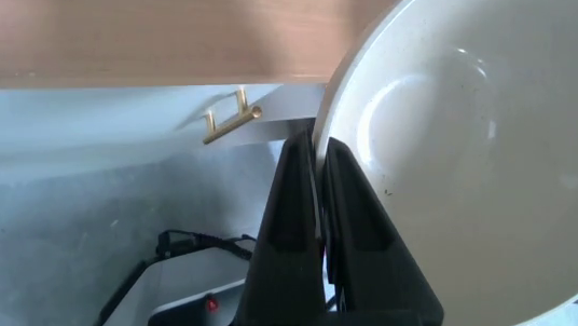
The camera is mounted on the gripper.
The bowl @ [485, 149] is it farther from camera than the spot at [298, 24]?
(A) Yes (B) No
B
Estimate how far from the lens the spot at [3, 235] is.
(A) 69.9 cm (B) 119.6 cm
A
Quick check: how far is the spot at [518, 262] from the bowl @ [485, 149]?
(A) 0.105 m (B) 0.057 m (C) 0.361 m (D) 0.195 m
B
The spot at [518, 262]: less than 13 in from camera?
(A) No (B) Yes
B
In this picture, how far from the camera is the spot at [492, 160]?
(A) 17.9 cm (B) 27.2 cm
A
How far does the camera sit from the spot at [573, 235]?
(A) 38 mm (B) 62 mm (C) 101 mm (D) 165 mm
D
